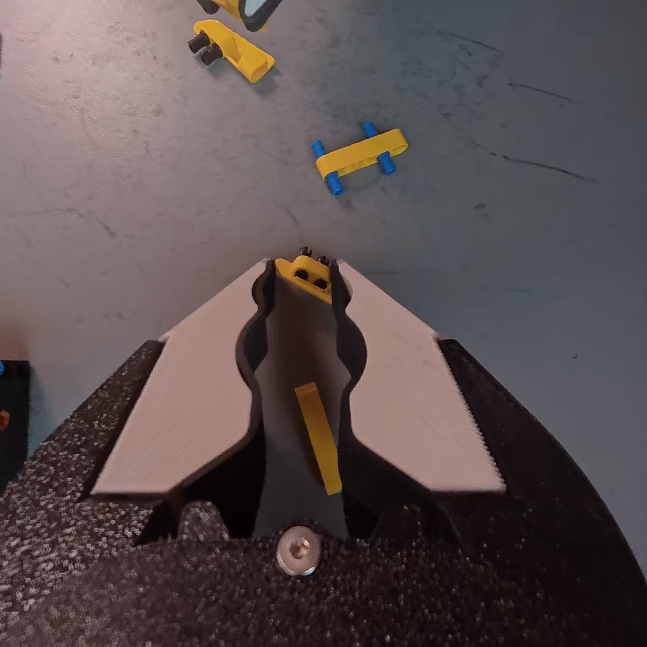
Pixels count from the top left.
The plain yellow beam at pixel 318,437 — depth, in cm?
About 14.3 cm
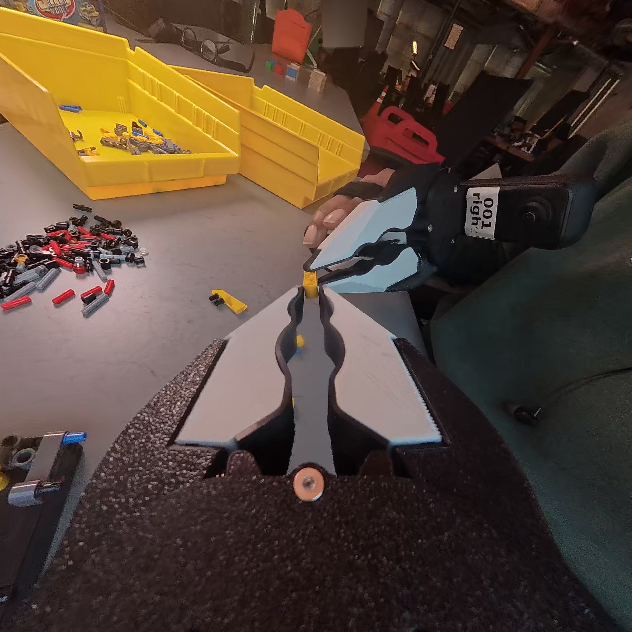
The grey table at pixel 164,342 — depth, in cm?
About 21.9 cm
